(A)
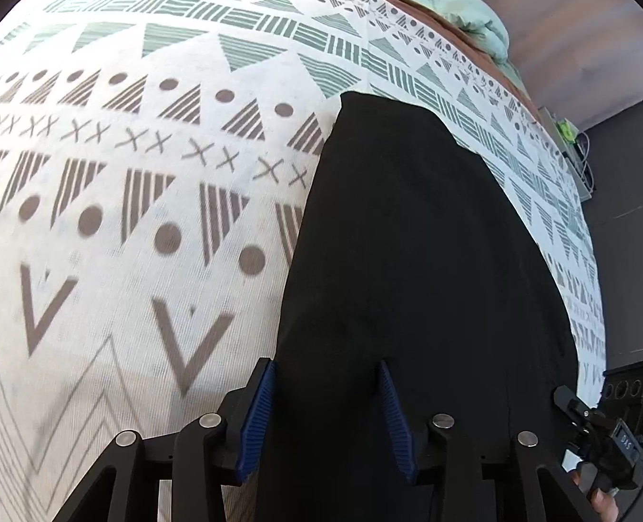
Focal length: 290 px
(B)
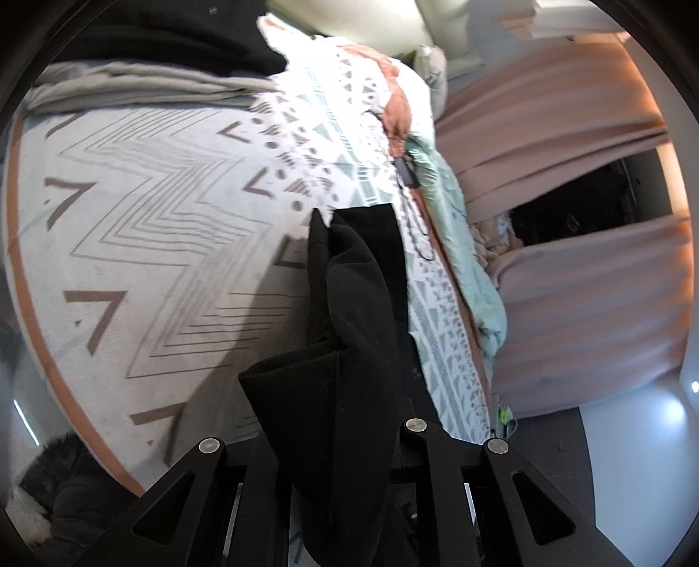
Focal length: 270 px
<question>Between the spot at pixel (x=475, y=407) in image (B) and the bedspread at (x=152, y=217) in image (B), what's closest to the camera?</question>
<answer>the bedspread at (x=152, y=217) in image (B)</answer>
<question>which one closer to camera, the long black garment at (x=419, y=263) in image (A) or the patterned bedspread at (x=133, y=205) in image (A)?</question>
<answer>the patterned bedspread</answer>
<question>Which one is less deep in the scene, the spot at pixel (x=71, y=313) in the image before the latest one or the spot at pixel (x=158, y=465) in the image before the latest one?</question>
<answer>the spot at pixel (x=158, y=465) in the image before the latest one</answer>
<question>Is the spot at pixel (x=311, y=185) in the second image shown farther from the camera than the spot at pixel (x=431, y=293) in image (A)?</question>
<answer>yes</answer>
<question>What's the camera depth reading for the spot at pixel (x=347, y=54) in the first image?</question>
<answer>27.5 centimetres</answer>
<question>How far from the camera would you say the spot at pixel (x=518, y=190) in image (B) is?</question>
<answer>116.8 centimetres</answer>
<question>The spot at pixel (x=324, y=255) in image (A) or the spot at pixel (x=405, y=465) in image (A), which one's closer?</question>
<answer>the spot at pixel (x=405, y=465) in image (A)</answer>
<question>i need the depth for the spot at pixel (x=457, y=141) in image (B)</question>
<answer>130.7 centimetres</answer>
